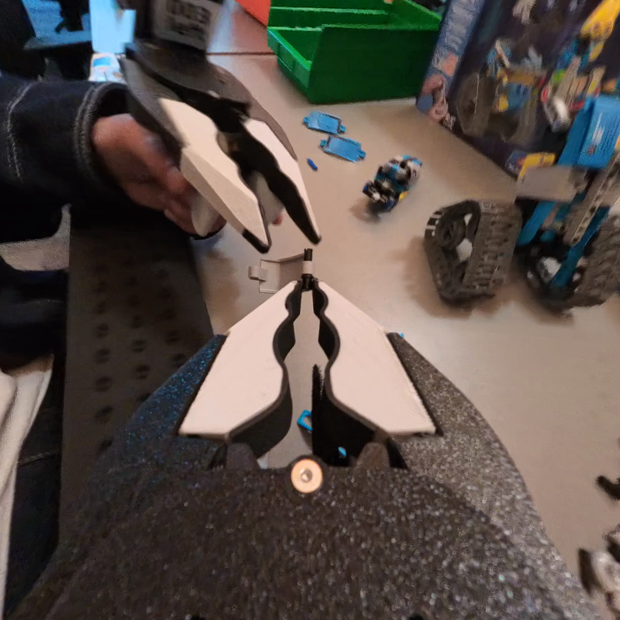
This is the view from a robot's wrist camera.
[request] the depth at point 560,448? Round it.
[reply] ~0.21m
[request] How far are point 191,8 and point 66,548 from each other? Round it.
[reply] ~0.25m
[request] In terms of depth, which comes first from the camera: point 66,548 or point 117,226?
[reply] point 66,548
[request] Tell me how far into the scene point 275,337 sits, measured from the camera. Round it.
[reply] ~0.09m
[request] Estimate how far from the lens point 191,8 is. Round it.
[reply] ~0.16m
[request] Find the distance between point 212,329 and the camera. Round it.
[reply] ~0.22m
